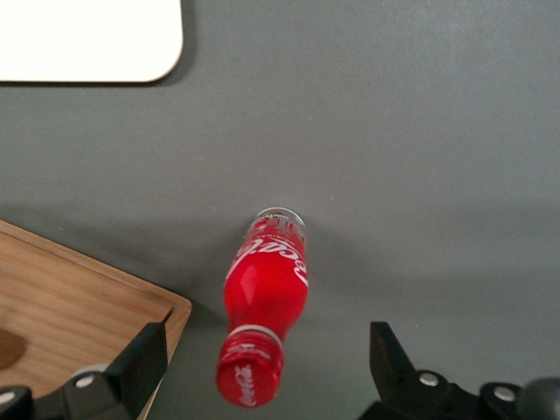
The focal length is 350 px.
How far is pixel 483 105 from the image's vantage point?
0.933ft

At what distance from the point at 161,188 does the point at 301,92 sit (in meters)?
0.148

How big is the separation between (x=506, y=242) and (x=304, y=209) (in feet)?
0.626

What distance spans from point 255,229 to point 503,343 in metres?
0.285

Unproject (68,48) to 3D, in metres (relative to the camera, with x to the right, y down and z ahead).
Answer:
(-0.172, -0.131, 0.281)

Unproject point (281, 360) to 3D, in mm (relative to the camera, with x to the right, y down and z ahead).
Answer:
(1, 67, 152)

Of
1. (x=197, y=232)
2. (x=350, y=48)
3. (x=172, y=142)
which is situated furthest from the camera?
(x=197, y=232)

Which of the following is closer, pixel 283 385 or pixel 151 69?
pixel 151 69

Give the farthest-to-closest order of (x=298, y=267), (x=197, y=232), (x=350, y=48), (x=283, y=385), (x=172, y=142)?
(x=283, y=385) → (x=197, y=232) → (x=172, y=142) → (x=350, y=48) → (x=298, y=267)

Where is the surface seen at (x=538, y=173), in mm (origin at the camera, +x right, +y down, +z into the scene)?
(227, -32, 298)

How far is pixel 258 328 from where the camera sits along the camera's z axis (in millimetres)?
161

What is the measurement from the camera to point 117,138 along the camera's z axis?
301 millimetres

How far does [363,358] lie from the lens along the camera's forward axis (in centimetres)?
35.2

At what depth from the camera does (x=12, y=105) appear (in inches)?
11.68

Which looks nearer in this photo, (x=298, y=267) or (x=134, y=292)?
(x=298, y=267)

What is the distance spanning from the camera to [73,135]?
302 mm

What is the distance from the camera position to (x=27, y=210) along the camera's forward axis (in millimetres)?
322

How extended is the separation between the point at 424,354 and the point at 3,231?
41.7cm

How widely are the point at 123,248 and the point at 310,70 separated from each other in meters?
0.234

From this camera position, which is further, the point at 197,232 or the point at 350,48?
the point at 197,232

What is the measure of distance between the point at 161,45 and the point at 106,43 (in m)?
0.045

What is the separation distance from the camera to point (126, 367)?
107 mm

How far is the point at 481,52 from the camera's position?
0.274 metres
